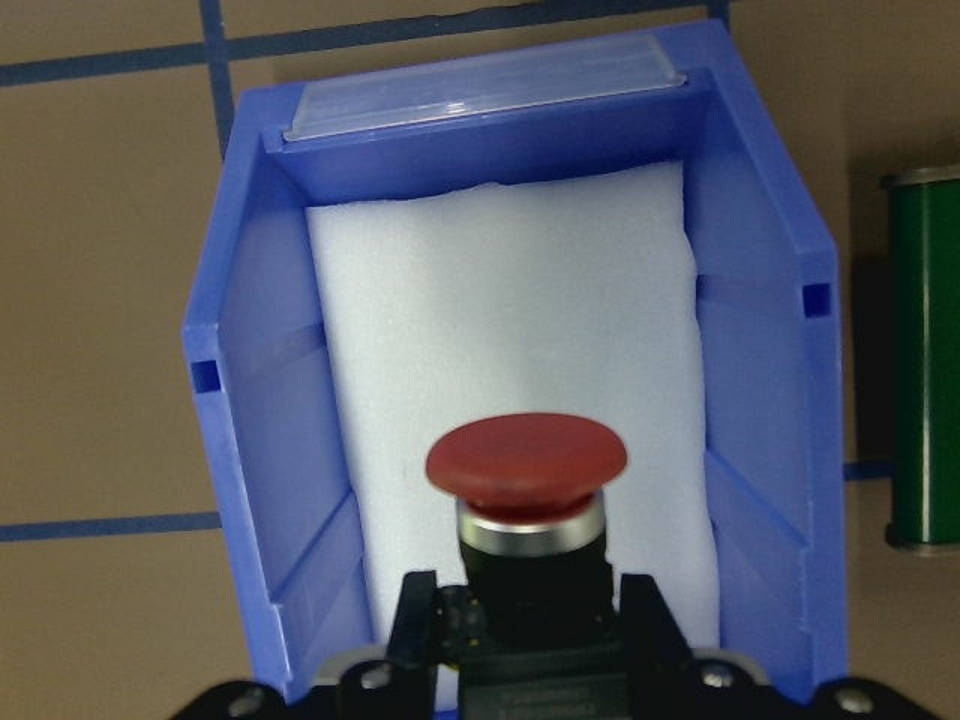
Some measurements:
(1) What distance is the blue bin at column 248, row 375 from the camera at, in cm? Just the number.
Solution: 24
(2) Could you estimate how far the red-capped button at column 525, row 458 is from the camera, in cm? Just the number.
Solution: 14
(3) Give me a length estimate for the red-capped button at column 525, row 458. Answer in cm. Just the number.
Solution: 4
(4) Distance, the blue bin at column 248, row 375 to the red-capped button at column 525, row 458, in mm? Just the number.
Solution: 134
